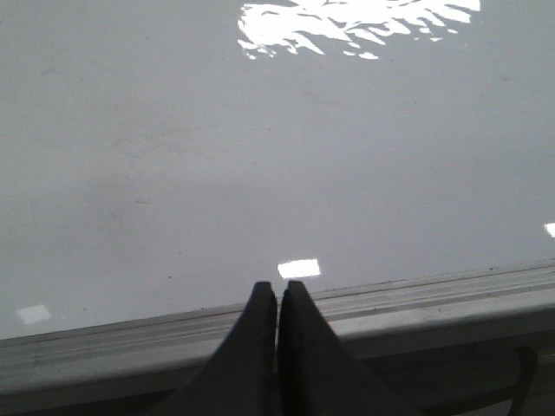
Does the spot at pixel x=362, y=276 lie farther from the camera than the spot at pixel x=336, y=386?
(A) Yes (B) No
A
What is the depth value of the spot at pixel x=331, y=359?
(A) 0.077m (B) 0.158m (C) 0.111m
A
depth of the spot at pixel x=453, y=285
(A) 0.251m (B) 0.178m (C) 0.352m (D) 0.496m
B
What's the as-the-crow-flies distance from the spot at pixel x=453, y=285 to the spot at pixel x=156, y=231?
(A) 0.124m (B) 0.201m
A
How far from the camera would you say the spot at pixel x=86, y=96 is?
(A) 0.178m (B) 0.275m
A
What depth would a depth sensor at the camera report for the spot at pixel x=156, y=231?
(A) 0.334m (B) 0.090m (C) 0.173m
C
